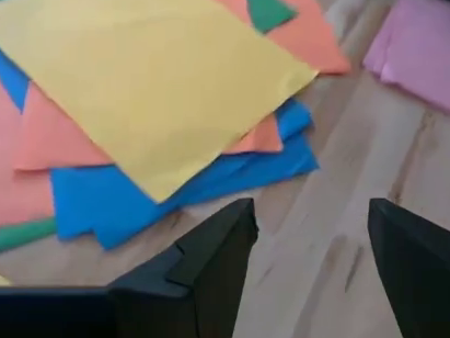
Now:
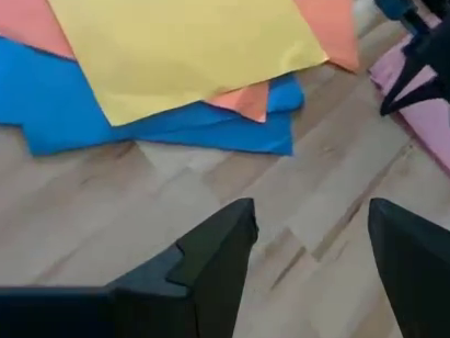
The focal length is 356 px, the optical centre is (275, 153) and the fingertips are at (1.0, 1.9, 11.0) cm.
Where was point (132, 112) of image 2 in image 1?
[170, 186]
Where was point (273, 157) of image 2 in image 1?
[302, 177]
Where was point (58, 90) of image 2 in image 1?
[108, 191]
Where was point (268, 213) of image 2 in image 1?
[317, 227]
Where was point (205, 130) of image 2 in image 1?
[234, 177]
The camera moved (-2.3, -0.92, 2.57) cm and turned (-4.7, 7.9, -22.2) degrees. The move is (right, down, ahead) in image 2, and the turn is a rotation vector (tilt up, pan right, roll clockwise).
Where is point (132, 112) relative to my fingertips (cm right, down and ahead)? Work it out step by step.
Same point in image 1: (170, 186)
Lens distortion: small
Corrected for the turn = (170, 186) rotated by (4.7, -7.9, 22.2) degrees = (116, 104)
Parallax in x = 116 − 132 = -16 px
Pixels from centre = 116 − 275 = -159 px
Depth = (focal length × move right − pixels from centre × move ahead) ÷ parallax = (356 × (-2.3) − (-159) × 2.57) ÷ (-16) = (-818.8 − (-408.63)) ÷ (-16) = -410.17 ÷ (-16) = 25.6 cm
Right of the camera = (x − centre x) × depth ÷ focal length = (132 − 275) × 25.6 ÷ 356 = -10.3 cm
Down from the camera = (y − centre y) × depth ÷ focal length = (112 − 153) × 25.6 ÷ 356 = -2.9 cm
From the fingertips = (right, down, depth) − fingertips = (-10.3, -2.9, 25.6) − (1.0, 1.9, 11.0) = (-11.3, -4.8, 14.6) cm
Would the fingertips close on that exact spot? no
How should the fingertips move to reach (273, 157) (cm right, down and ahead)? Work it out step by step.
Same point in image 1: (302, 177)
Lens distortion: small
Corrected for the turn = (302, 177) rotated by (4.7, -7.9, 22.2) degrees = (249, 147)
Parallax in x = 249 − 273 = -24 px
Pixels from centre = 249 − 275 = -26 px
Depth = (focal length × move right − pixels from centre × move ahead) ÷ parallax = (356 × (-2.3) − (-26) × 2.57) ÷ (-24) = (-818.8 − (-66.82)) ÷ (-24) = -751.98 ÷ (-24) = 31.3 cm
Right of the camera = (x − centre x) × depth ÷ focal length = (273 − 275) × 31.3 ÷ 356 = -0.2 cm
Down from the camera = (y − centre y) × depth ÷ focal length = (157 − 153) × 31.3 ÷ 356 = 0.4 cm
From the fingertips = (right, down, depth) − fingertips = (-0.2, 0.4, 31.3) − (1.0, 1.9, 11.0) = (-1.2, -1.5, 20.3) cm
Would the fingertips close on that exact spot? no
